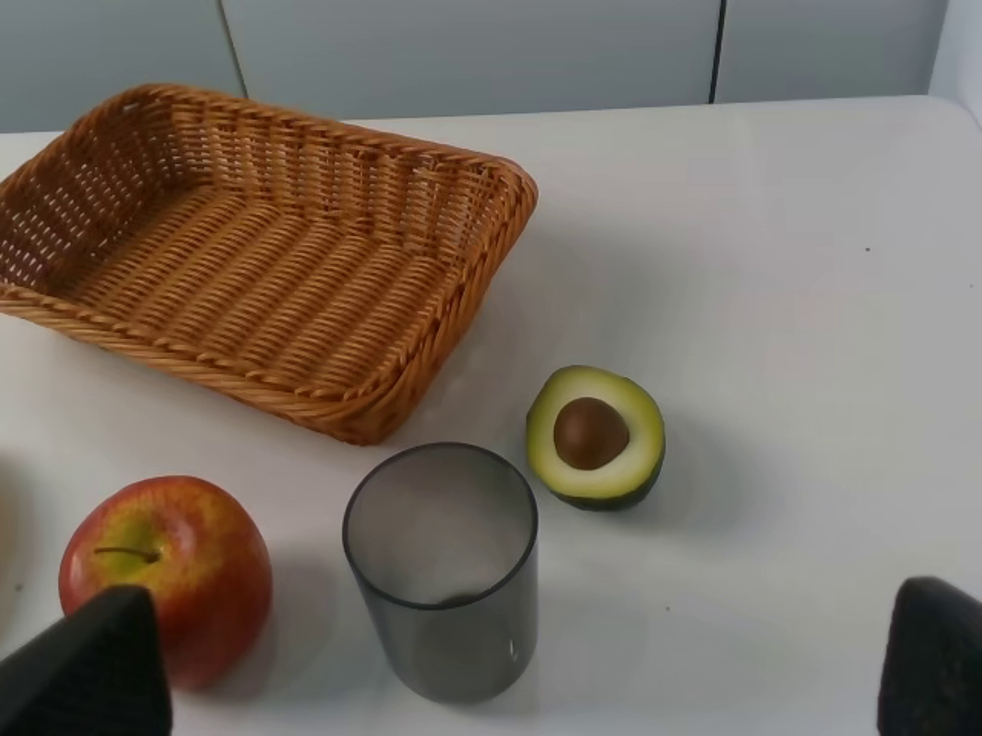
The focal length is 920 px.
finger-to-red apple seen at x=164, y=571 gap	27.3 centimeters.
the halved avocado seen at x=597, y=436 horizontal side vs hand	Right.
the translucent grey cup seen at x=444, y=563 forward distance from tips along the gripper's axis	24.1 centimeters.
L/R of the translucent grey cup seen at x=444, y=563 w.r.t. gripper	Left.
